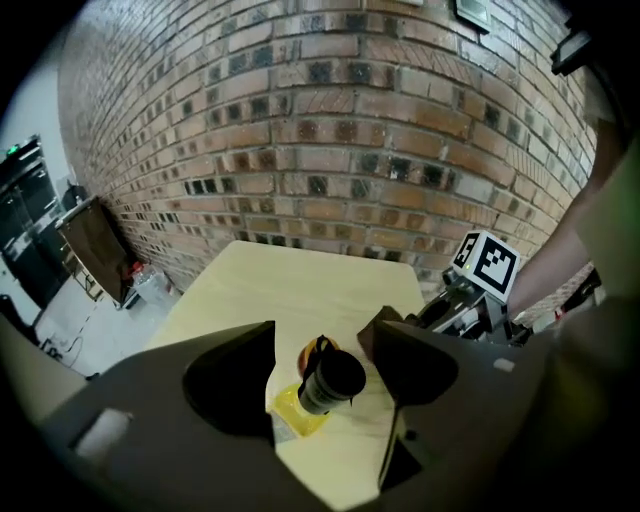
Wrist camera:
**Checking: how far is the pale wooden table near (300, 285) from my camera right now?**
Around 36.7 cm

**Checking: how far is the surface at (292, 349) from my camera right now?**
Around 24.8 cm

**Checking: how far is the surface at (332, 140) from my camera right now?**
Around 27.3 cm

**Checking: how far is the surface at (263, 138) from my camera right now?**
Around 28.5 cm

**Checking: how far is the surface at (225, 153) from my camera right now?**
Around 31.4 cm

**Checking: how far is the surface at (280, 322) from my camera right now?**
Around 29.0 cm

